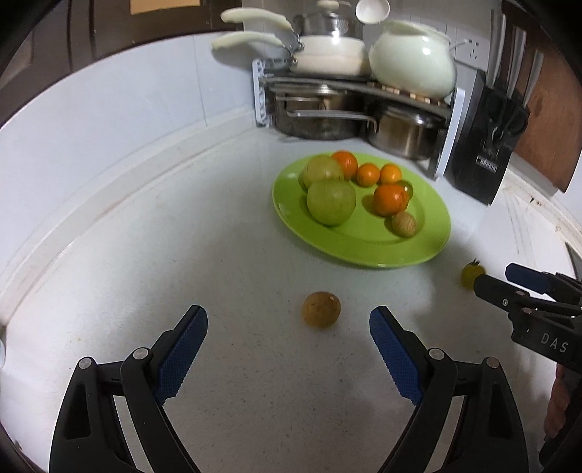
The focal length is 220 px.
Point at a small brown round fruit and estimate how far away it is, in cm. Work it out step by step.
Location: (322, 310)
Endpoints: (312, 327), (329, 292)
Size in pixels = sqrt((329 - 312)^2 + (327 - 292)^2) = 39 px
Actual size: about 2.8 cm
Distance = focal length * actual size / size in pixels = 220 * 2.8 / 39 = 15.8 cm
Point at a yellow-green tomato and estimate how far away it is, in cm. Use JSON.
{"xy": [471, 274], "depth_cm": 16.2}
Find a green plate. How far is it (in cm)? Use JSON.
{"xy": [363, 251], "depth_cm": 19.3}
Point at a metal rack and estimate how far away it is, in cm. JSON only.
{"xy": [349, 83], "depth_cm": 28.7}
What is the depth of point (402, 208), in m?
0.22
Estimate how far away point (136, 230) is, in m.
0.24
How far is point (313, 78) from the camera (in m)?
0.31
